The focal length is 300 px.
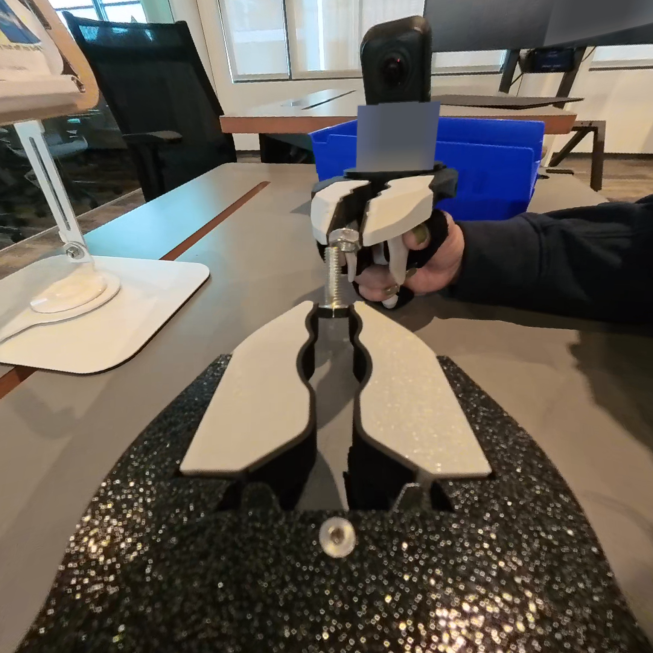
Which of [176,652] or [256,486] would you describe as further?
[256,486]

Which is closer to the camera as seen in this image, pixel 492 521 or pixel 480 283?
pixel 492 521

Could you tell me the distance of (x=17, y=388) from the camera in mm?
225

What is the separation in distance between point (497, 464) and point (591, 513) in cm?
13.9

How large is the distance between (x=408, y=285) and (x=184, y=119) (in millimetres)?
1421

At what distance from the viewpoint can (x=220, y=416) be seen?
7.6cm

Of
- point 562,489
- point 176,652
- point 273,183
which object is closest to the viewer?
point 176,652

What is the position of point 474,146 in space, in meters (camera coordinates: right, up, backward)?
(0.160, 0.196, -0.324)

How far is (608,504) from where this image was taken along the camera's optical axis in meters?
0.149

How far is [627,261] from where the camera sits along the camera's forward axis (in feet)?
0.720

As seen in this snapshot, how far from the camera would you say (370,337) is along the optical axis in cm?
10.4

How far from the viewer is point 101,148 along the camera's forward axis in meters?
2.778

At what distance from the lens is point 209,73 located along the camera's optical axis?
3526 mm

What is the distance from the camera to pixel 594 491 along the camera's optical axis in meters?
0.154

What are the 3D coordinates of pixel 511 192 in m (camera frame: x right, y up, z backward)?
(0.209, 0.151, -0.337)

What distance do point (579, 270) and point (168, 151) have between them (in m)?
1.423

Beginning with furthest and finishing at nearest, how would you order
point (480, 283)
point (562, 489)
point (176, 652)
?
point (480, 283), point (562, 489), point (176, 652)

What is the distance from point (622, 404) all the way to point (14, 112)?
0.473 metres

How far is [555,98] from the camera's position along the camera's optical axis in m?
0.748

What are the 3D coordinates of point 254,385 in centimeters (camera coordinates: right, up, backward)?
(-2.0, -1.6, -8.5)

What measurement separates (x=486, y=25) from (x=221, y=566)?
292.7cm

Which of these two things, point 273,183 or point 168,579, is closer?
point 168,579

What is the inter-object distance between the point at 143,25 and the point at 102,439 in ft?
5.146
